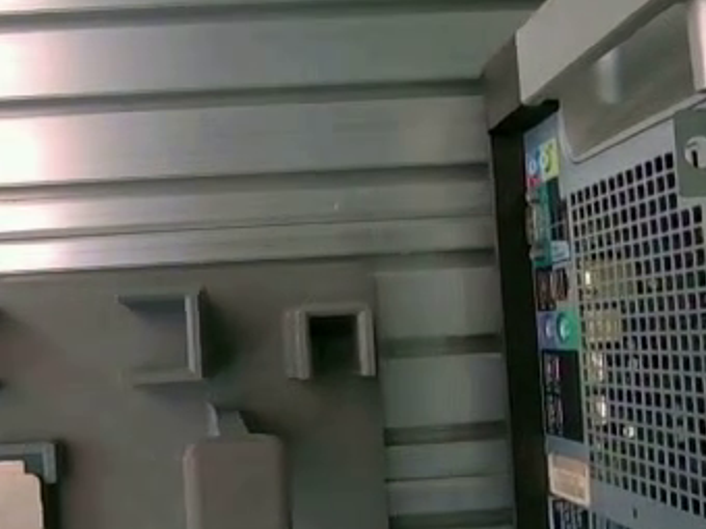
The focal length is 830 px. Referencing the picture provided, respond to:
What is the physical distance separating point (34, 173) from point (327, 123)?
0.14 metres

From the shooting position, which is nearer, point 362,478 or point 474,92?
point 362,478

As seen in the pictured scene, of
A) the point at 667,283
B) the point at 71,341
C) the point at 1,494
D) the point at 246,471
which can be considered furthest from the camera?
the point at 71,341

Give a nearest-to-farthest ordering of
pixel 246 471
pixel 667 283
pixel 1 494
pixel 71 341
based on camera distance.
pixel 246 471, pixel 667 283, pixel 1 494, pixel 71 341

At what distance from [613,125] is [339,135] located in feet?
0.41

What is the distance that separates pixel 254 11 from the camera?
0.39 meters

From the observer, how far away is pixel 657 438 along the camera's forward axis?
282 millimetres

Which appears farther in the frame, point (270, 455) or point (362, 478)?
point (362, 478)

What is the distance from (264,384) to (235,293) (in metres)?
0.04

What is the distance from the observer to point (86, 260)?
1.186 ft

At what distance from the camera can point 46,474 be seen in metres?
0.33

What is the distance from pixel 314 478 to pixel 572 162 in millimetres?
170

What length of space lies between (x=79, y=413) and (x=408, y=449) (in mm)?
149

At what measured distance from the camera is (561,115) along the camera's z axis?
34.4cm

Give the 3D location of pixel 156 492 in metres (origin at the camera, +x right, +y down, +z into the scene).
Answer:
(-0.086, 0.101, 0.351)

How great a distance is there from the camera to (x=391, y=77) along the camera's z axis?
393 mm

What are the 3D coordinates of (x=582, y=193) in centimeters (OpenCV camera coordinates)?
(8.5, -2.6, 32.7)

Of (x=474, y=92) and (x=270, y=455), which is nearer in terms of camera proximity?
(x=270, y=455)

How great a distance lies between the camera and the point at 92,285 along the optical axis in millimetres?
355

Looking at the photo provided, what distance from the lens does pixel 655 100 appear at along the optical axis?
275 millimetres

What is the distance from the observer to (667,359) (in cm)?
27.9

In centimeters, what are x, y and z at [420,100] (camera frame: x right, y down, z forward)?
(3.0, -7.5, 39.4)

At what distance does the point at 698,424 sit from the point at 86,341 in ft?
0.78
